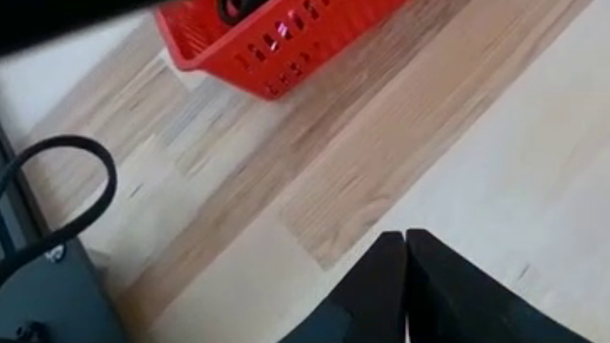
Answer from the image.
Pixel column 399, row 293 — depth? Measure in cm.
7.6

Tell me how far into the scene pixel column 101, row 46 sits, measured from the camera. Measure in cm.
34.8

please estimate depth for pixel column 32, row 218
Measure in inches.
12.1

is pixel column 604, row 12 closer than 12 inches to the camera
Yep

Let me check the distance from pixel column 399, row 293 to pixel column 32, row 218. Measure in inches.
11.0

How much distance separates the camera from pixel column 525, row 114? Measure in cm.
20.3

